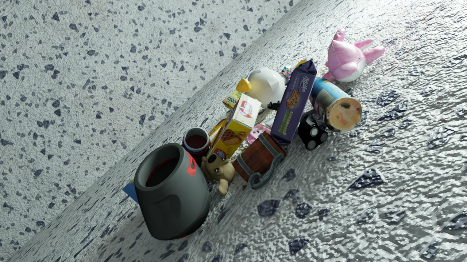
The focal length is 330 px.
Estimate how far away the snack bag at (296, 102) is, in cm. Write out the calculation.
Edges: (311, 59), (279, 143)
Real span parallel to the image plane ≈ 21.3 cm
Span in the image = √((311 - 279)² + (143 - 59)²) = 90 px
Depth = focal length · real span / span in the image = 330 · 21.3 / 90 = 78.1 cm
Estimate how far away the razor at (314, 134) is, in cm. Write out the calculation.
Edges: (303, 117), (324, 142)
Real span parallel to the image plane ≈ 7.5 cm
Span in the image = √((324 - 303)² + (142 - 117)²) = 33 px
Depth = focal length · real span / span in the image = 330 · 7.5 / 33 = 75.0 cm
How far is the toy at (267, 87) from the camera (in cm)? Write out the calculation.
Edges: (236, 90), (307, 60)
Real span parallel to the image plane ≈ 26.9 cm
Span in the image = √((307 - 236)² + (90 - 60)²) = 77 px
Depth = focal length · real span / span in the image = 330 · 26.9 / 77 = 115.3 cm
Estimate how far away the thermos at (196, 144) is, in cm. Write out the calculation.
Edges: (186, 131), (206, 155)
Real span parallel to the image plane ≈ 10.1 cm
Span in the image = √((206 - 186)² + (155 - 131)²) = 31 px
Depth = focal length · real span / span in the image = 330 · 10.1 / 31 = 107.5 cm
